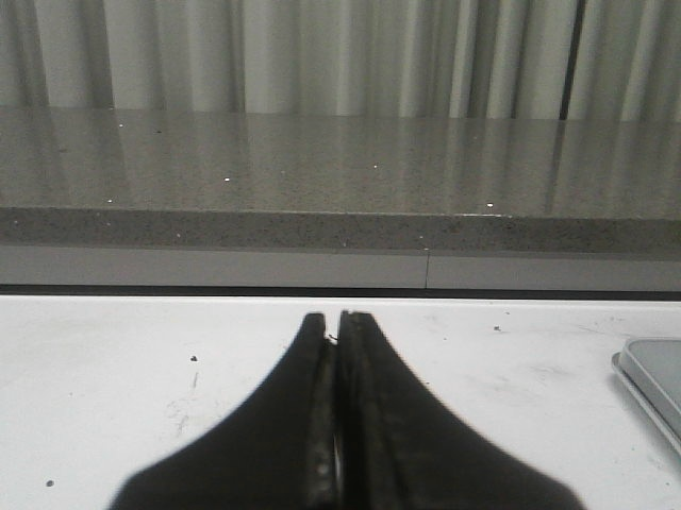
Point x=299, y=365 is 20.8 centimetres above the tabletop.
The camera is 26.3 centimetres above the tabletop.
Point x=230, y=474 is 21.6 centimetres above the tabletop.
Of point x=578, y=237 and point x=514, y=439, point x=514, y=439 is lower.
